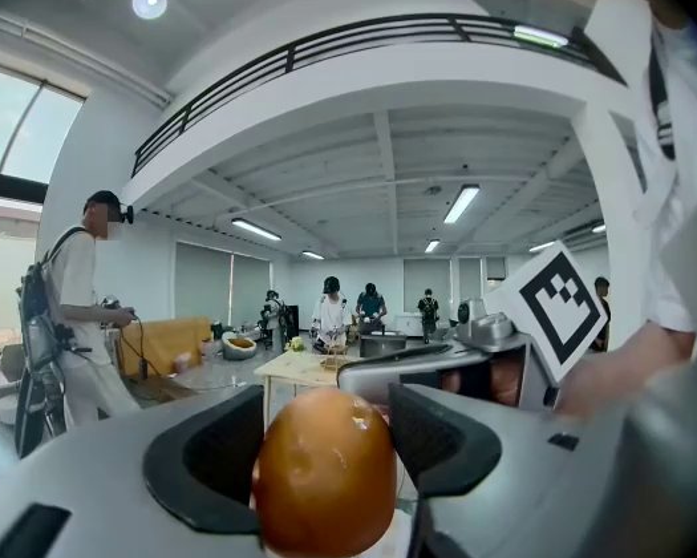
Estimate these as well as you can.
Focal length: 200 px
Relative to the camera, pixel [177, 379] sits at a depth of two hundred twenty-seven centimetres.
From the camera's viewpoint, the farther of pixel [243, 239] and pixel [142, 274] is pixel [243, 239].
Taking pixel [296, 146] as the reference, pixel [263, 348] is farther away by two hundred eighty-five centimetres.
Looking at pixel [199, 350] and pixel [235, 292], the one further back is pixel [235, 292].
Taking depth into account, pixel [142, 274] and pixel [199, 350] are one hundred seventy-eight centimetres apart.
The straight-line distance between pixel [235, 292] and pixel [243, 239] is one hundred thirty-six centimetres.
